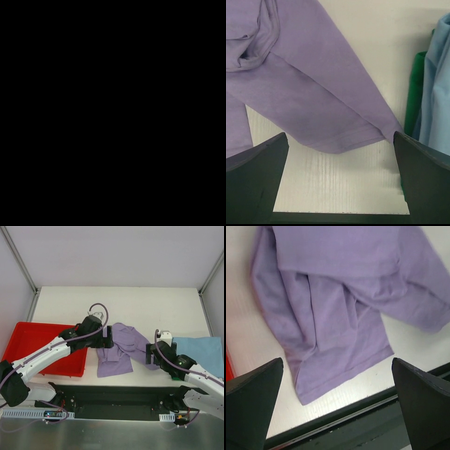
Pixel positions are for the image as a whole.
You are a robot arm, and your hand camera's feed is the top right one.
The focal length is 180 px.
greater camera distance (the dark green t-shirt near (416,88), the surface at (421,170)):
dark green t-shirt near (416,88)
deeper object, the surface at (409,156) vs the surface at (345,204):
surface at (345,204)
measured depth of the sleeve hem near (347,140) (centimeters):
25.1
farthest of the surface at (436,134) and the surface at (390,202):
surface at (390,202)
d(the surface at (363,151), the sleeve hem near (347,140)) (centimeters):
2.9
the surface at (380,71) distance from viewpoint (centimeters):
24.6
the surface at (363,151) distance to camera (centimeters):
25.5
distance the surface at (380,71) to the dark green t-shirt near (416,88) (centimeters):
5.3
